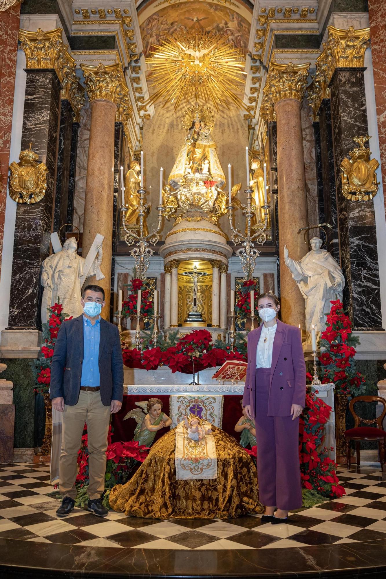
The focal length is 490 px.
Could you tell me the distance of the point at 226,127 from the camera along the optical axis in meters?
15.4

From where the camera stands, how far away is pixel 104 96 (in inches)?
425

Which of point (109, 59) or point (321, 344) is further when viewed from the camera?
point (109, 59)

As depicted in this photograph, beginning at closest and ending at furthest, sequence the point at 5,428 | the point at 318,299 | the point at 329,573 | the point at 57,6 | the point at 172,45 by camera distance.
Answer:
the point at 329,573, the point at 5,428, the point at 318,299, the point at 57,6, the point at 172,45

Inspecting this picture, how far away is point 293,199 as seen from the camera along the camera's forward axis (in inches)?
390

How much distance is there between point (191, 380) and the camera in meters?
6.23

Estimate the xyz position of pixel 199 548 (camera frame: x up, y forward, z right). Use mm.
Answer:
(-1702, 3225, 46)

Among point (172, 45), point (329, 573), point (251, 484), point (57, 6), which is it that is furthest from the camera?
point (172, 45)

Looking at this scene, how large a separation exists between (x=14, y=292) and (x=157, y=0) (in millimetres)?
9752

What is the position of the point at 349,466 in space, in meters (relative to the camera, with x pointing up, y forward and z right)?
(-2.37, 6.56, 2.09)

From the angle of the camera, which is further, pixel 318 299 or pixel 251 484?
pixel 318 299

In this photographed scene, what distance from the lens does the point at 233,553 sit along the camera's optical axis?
3.08 meters

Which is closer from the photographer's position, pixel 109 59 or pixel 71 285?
pixel 71 285

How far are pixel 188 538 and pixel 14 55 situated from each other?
885 cm

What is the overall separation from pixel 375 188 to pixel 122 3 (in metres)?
7.06

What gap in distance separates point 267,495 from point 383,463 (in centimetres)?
302

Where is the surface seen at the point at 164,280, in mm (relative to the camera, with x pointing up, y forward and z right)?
(204, 10977, -641)

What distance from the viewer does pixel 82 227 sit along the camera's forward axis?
35.0 feet

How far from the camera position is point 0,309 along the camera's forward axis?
26.9 feet

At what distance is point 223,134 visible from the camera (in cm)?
1534

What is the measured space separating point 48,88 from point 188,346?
6243 millimetres

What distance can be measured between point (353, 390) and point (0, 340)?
557 cm

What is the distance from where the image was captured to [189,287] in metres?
10.8
